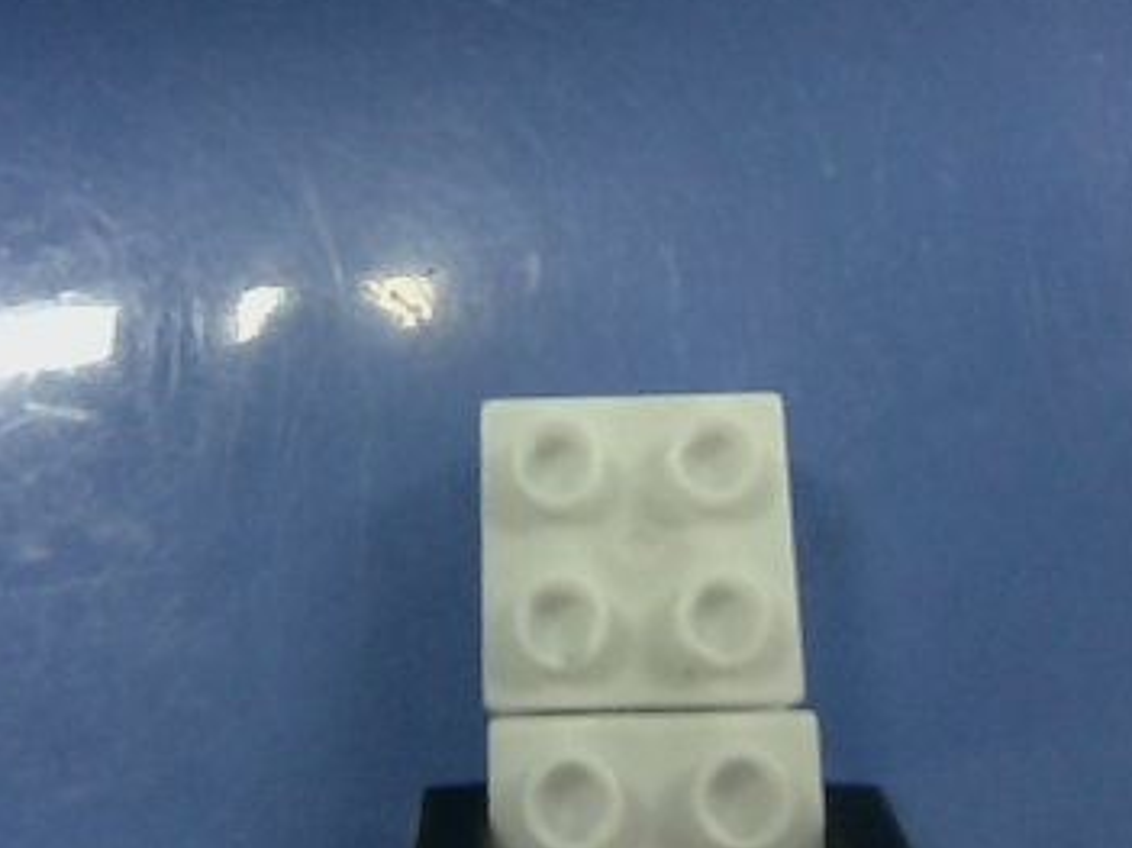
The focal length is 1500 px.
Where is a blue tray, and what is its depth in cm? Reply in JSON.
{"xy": [137, 33], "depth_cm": 19.8}
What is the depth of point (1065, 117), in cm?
19.3
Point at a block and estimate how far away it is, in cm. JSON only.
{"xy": [640, 523], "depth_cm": 15.5}
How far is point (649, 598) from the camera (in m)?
0.15
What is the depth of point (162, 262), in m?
0.19
